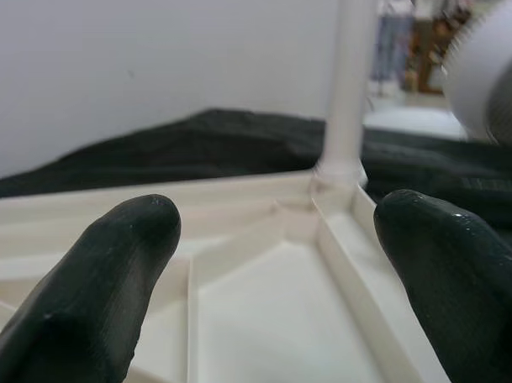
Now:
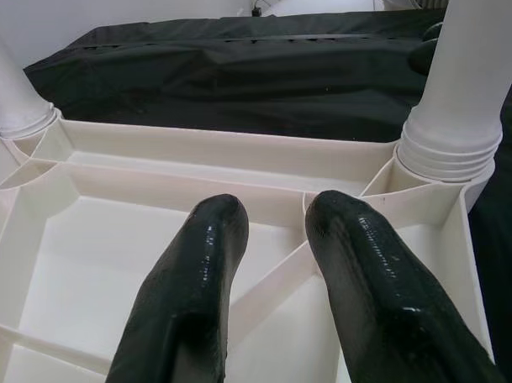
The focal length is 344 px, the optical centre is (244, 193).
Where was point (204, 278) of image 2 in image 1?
on the gripper
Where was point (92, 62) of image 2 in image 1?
[200, 134]
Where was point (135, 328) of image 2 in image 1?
on the gripper
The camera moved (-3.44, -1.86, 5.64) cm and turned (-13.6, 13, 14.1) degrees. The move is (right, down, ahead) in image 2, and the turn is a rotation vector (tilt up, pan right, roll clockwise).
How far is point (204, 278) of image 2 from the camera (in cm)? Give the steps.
Match in image 1: it moves with the camera, so can't triangulate
Depth ≈ 6.1 cm
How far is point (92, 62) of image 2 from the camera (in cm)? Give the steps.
Match in image 1: (200, 134)
Lens distortion: small
Without the rotation = (200, 134) rotated by (13.6, -13, -14.1) degrees = (85, 63)
Parallax in x = 85 - 92 = -7 px, too small to triangulate
Depth ≈ 40.0 cm
